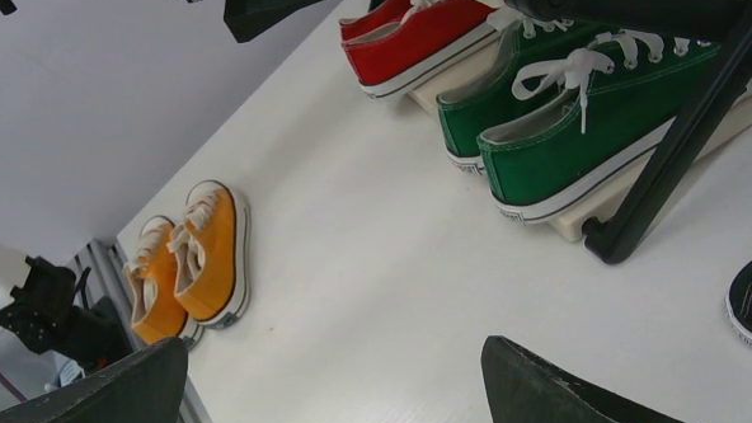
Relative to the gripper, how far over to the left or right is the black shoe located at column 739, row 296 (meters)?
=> right: 0.227 meters
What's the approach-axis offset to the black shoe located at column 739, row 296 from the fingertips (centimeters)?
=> ~9.1 centimeters
